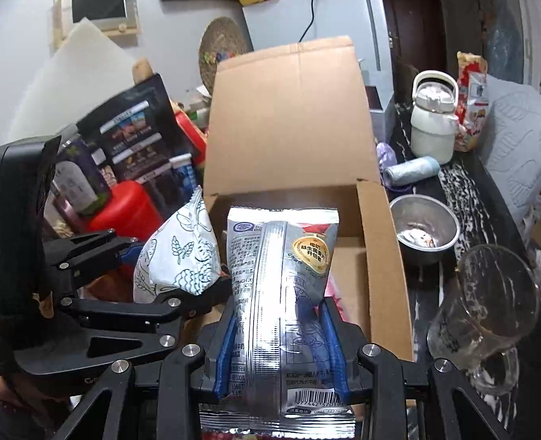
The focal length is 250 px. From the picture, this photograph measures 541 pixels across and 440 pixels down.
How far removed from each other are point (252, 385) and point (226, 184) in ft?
0.892

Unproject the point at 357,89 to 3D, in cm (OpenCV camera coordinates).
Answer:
(11.4, -17.7, 28.2)

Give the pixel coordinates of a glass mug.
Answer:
(486,309)

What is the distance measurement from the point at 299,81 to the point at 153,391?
0.365 meters

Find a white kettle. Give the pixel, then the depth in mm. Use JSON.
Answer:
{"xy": [434, 121], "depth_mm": 354}

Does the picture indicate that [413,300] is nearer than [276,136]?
Yes

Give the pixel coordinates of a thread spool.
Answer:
[410, 169]

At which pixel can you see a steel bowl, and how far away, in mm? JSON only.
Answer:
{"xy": [424, 229], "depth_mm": 295}

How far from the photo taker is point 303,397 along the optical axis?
0.236 feet

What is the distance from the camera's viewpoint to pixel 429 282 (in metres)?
0.247

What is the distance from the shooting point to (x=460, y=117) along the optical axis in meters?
0.380

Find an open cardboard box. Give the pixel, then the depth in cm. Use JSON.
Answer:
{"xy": [382, 261], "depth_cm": 17.5}

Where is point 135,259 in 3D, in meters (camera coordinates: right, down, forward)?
(-0.103, 0.028, 0.165)

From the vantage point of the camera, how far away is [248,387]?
78 millimetres

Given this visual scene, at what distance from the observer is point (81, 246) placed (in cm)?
14.4

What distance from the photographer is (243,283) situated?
10.4 centimetres

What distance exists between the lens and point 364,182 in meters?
0.261

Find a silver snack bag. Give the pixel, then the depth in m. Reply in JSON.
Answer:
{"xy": [278, 285], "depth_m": 0.099}

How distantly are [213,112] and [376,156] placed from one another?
9.53 inches

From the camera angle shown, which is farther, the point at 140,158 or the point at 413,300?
the point at 140,158

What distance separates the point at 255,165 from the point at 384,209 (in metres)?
0.168

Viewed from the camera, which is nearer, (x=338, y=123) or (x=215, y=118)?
(x=338, y=123)

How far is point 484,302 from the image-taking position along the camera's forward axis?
4.91 inches
